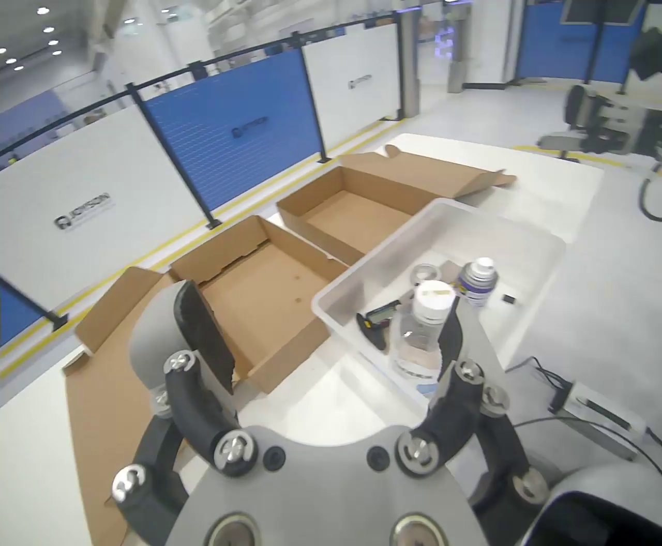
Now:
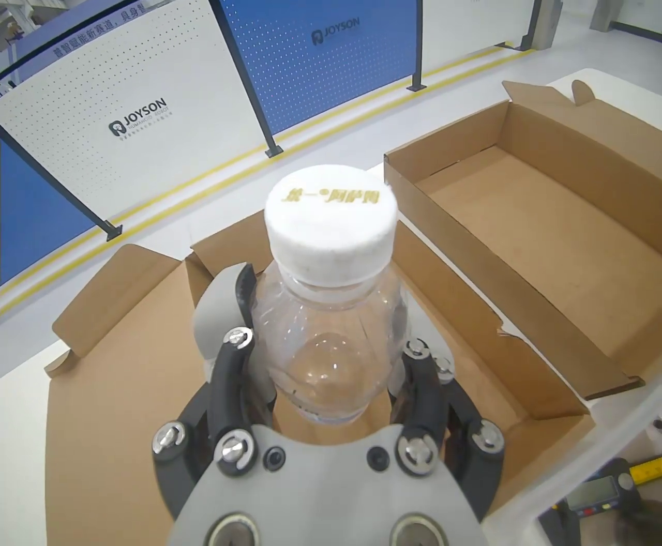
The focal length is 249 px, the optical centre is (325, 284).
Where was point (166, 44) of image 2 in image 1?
[107, 149]
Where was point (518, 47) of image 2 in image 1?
[395, 119]
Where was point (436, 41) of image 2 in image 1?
[330, 125]
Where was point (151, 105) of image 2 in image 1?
[95, 199]
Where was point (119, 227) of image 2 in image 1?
[65, 316]
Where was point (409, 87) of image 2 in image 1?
[319, 160]
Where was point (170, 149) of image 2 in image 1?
[115, 235]
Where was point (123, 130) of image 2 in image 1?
[68, 223]
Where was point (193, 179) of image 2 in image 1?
[139, 258]
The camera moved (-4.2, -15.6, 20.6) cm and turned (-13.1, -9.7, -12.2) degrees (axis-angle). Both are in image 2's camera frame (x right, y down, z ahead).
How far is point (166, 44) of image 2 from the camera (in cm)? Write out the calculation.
Match in image 1: (107, 149)
Lens distortion: too large to triangulate
Estimated depth ≈ 136.9 cm
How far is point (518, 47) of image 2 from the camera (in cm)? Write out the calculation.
Match in image 1: (395, 119)
Lens distortion: too large to triangulate
Estimated depth ≈ 225.5 cm
